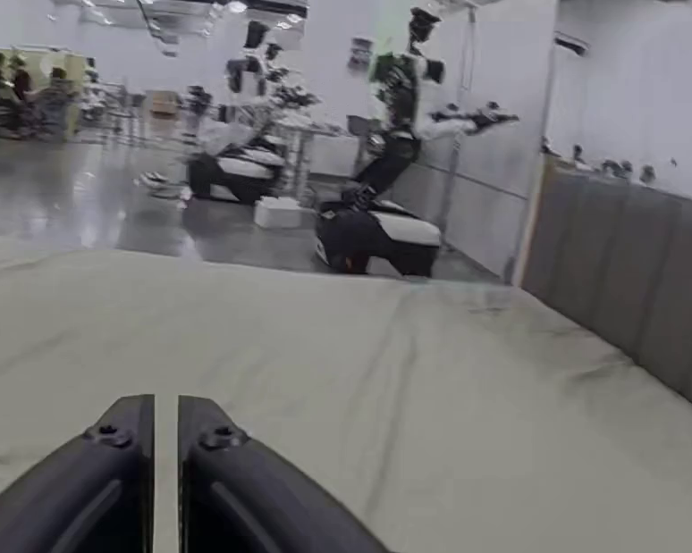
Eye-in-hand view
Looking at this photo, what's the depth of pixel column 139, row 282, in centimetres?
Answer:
94.7 cm
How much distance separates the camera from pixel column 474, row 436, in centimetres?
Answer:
68.3 cm
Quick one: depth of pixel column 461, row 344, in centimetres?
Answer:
99.0 cm
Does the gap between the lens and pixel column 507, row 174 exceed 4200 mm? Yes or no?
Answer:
no
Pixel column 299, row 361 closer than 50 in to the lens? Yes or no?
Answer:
yes
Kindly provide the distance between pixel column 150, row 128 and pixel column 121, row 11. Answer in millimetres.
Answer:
2130 mm
